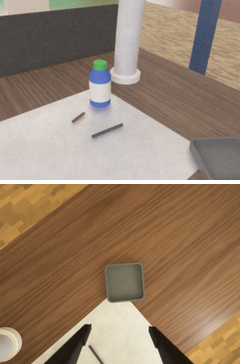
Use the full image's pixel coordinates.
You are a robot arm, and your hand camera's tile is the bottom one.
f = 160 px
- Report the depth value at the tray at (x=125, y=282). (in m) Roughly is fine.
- 0.47 m
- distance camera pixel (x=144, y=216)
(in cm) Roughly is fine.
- 47 cm
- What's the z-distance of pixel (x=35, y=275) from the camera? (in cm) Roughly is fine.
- 46 cm
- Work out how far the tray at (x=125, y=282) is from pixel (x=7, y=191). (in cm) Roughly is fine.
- 129 cm
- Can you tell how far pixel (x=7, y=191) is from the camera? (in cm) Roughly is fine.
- 120 cm
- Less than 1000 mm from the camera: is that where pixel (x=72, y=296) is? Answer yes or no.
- yes
